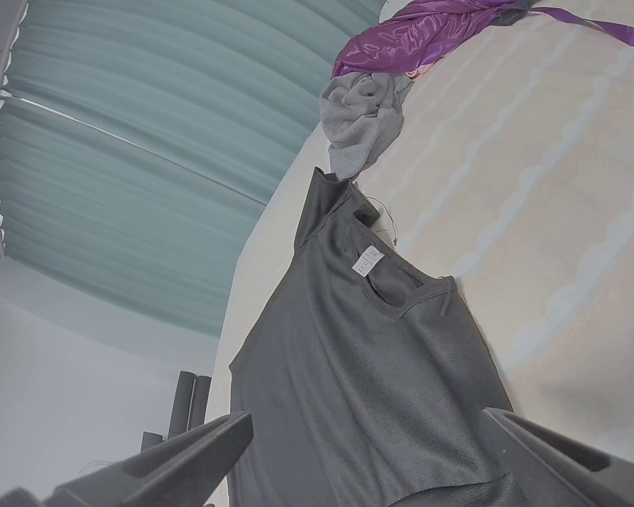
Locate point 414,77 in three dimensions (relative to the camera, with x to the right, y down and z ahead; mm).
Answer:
(172, -348, 416)

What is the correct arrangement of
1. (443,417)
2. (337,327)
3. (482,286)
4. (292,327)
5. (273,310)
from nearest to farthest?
(443,417)
(482,286)
(337,327)
(292,327)
(273,310)

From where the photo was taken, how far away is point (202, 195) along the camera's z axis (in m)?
1.754

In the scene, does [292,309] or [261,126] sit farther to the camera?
[261,126]

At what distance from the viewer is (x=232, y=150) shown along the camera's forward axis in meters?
1.588

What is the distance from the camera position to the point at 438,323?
15.7 centimetres

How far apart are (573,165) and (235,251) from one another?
210.4 cm

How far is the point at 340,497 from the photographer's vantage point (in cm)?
15.7

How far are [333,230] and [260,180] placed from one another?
4.791ft

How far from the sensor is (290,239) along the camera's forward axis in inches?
26.00

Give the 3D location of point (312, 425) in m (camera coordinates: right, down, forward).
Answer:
(-0.011, 0.188, 0.238)

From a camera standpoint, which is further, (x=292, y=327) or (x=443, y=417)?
(x=292, y=327)

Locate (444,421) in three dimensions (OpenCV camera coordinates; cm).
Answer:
(7.8, 10.5, 12.2)

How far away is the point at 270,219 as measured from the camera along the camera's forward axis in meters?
1.137

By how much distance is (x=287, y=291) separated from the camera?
0.476m

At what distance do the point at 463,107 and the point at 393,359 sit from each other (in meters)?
0.296

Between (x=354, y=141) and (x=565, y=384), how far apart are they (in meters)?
0.413

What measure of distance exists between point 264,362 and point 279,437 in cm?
16.8

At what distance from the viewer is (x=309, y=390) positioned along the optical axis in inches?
10.88

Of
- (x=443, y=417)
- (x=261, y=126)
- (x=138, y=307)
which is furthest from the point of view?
(x=138, y=307)

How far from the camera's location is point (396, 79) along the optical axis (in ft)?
1.377

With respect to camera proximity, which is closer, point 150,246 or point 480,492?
point 480,492

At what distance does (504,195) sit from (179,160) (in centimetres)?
187.6
